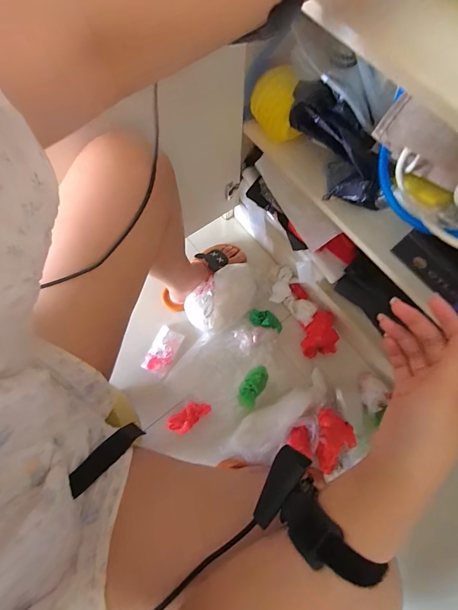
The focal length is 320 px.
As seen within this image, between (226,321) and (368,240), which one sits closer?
(368,240)

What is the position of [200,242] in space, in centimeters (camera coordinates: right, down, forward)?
(-8.9, -19.5, 96.6)

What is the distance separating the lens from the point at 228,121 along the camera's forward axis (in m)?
0.596

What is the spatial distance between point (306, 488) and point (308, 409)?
0.522 m

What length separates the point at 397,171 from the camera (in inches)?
17.84

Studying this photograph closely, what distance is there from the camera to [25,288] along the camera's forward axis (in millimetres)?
265

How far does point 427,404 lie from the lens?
0.803ft

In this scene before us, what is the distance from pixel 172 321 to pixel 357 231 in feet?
1.753

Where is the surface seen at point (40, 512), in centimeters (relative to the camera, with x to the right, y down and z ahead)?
(-15.8, 17.2, 26.9)

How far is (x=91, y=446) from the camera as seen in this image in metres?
0.438

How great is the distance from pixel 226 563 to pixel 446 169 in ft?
1.756

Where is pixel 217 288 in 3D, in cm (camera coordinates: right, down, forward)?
(-3.0, -4.5, 78.2)

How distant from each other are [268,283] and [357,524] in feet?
2.280

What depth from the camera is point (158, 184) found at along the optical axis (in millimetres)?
456

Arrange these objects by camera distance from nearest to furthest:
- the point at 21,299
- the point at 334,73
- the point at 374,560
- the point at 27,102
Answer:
1. the point at 27,102
2. the point at 374,560
3. the point at 21,299
4. the point at 334,73

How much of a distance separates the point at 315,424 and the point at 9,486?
0.617 meters

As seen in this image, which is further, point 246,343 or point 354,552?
point 246,343

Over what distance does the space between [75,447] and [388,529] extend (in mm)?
350

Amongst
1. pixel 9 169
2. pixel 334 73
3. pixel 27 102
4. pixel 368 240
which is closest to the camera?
pixel 9 169

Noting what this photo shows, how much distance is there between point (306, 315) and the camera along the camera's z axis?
84.3 cm

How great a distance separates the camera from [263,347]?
84.9cm

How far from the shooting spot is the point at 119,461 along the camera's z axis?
17.75 inches

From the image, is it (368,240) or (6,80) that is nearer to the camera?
(6,80)
